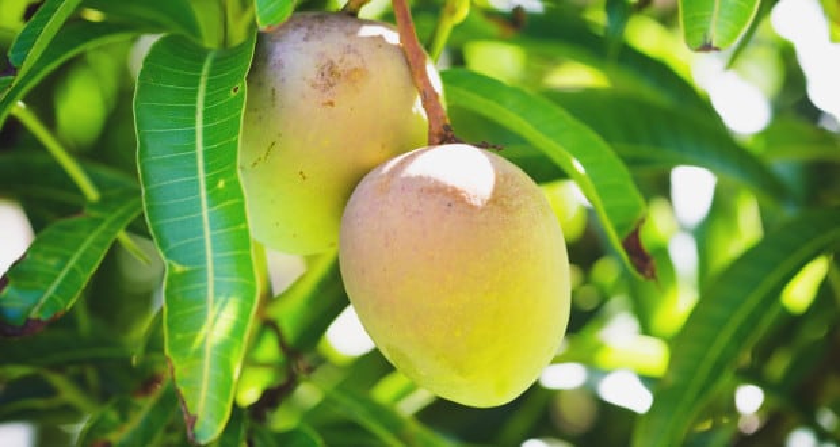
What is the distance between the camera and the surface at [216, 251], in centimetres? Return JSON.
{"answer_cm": 63}

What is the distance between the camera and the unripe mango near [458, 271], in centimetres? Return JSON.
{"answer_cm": 63}

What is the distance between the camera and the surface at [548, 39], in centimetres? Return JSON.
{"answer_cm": 93}

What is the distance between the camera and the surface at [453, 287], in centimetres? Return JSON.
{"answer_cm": 63}

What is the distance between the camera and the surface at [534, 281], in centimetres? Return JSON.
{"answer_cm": 64}

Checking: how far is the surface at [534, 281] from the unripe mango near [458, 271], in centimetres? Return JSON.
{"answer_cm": 3}

